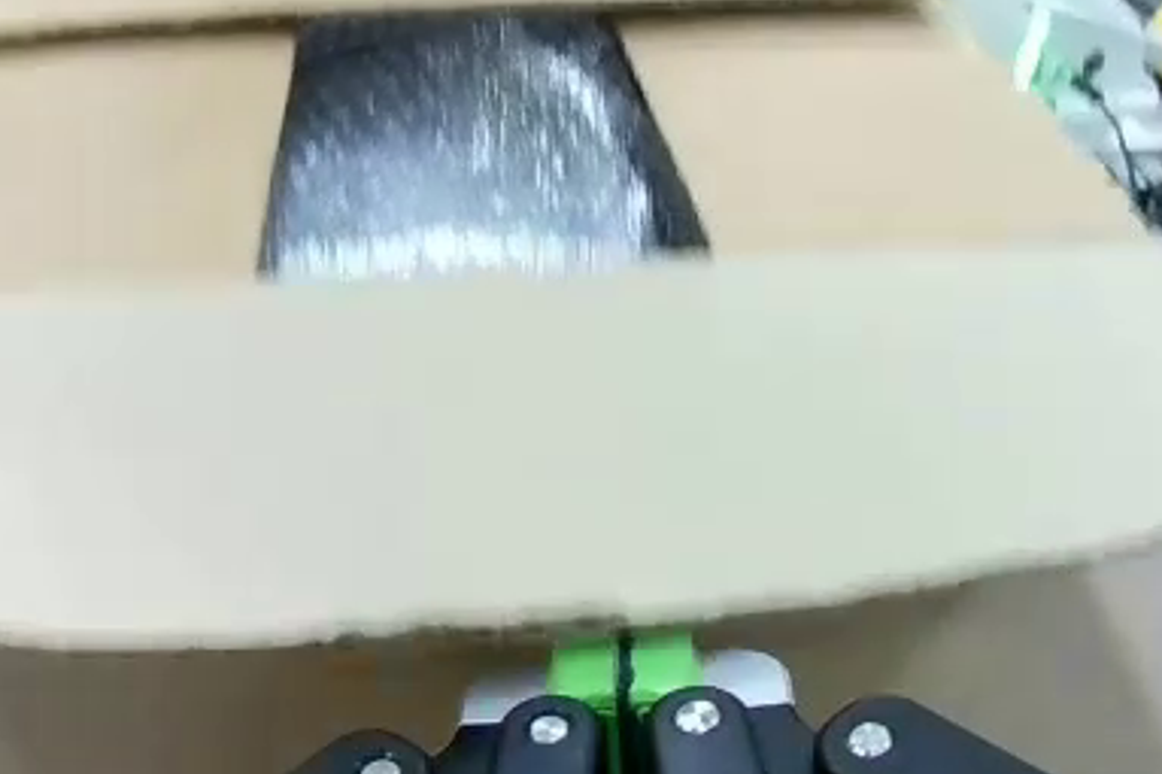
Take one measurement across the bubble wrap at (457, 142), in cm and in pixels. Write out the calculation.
Physical size ≈ 10.5 cm
Edges: (280, 148), (662, 137)
Apparent size = √((662 − 280)² + (148 − 137)²) = 382 px
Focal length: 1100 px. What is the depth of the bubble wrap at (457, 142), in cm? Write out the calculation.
Distance = focal length × physical size ÷ apparent size = 1100 × 10.5 ÷ 382 = 30.2 cm
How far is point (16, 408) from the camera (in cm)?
17.3
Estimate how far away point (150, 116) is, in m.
0.291
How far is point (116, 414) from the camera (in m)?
0.172
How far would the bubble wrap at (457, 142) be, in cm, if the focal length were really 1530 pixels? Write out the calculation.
Distance = focal length × physical size ÷ apparent size = 1530 × 10.5 ÷ 382 = 42.1 cm
